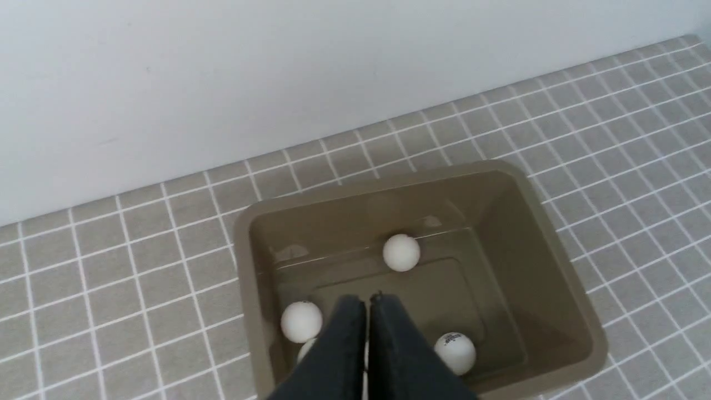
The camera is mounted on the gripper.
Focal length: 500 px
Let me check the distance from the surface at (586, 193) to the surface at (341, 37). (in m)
0.390 m

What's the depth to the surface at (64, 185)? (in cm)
50.6 cm

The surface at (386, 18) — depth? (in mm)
494 mm

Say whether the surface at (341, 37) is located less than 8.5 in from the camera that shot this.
No

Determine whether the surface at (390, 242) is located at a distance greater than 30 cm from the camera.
Yes

